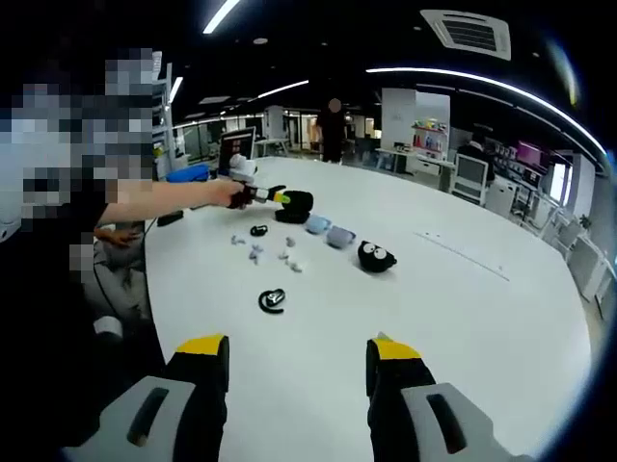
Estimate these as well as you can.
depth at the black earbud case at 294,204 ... 0.52 m
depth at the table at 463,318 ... 0.23 m
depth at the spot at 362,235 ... 0.46 m
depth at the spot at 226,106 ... 4.71 m
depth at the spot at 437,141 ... 2.64 m
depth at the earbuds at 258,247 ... 0.41 m
